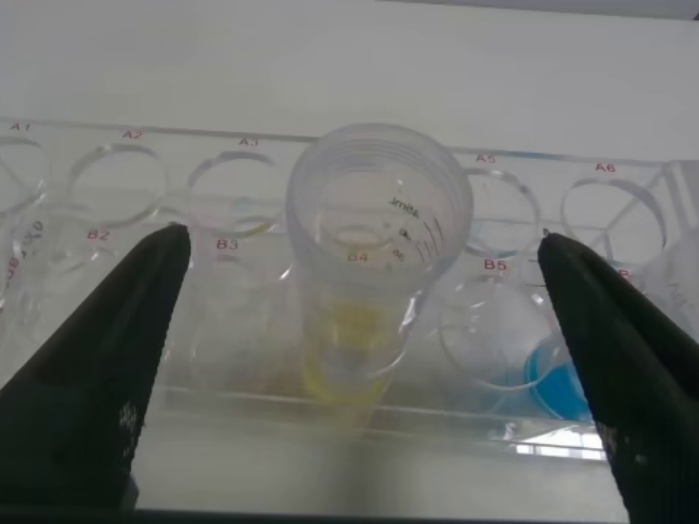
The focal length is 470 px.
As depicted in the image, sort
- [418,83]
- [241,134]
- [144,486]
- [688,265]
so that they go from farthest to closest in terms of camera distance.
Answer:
[418,83]
[241,134]
[144,486]
[688,265]

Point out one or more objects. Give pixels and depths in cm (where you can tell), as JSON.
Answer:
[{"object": "yellow tube", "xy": [369, 277]}, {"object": "blue tube", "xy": [546, 370], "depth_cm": 14.9}]

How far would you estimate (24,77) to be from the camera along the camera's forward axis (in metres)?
0.252

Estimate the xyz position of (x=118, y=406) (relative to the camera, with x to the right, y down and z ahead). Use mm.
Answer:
(-40, 25, 80)

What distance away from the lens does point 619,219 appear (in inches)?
8.84

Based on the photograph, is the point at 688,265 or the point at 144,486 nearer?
the point at 688,265

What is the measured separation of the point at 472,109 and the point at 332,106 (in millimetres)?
74

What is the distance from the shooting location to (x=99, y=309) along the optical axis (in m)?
0.087

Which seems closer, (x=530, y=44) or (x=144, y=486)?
(x=144, y=486)

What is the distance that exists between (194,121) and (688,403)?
0.768 feet

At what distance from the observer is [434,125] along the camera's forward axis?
247 mm

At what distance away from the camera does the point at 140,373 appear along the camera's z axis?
0.090m

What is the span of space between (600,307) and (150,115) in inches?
9.04

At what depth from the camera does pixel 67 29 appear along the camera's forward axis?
272mm

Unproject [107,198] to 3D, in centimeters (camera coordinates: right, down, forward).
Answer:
(-11.3, -2.9, 21.3)

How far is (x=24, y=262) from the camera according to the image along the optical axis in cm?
19.7

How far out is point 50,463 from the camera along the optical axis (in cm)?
6.3

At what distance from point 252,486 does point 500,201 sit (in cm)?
16.2
